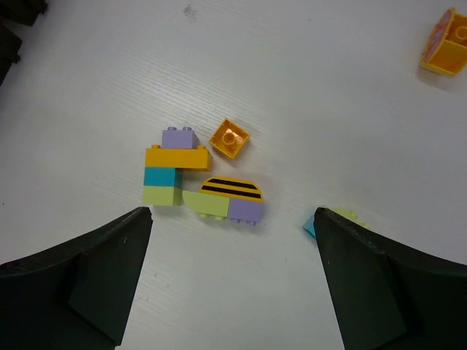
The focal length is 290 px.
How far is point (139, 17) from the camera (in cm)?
34.1
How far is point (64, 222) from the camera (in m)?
0.32
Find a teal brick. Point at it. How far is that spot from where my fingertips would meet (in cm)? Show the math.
Where the fingertips would meet: pixel (231, 214), depth ≈ 14.9 cm
Teal brick: pixel (156, 176), depth ≈ 28.6 cm
Forward = object depth - fingertip depth = 28.6 - 14.9 = 13.7 cm
Right of the fingertips ≈ -7.4 cm
Down from the fingertips ≈ -1.8 cm
Straight-line distance = sqrt(forward^2 + right^2 + down^2) = sqrt(13.7^2 + (-7.4)^2 + (-1.8)^2) = 15.7 cm
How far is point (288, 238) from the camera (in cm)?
30.0
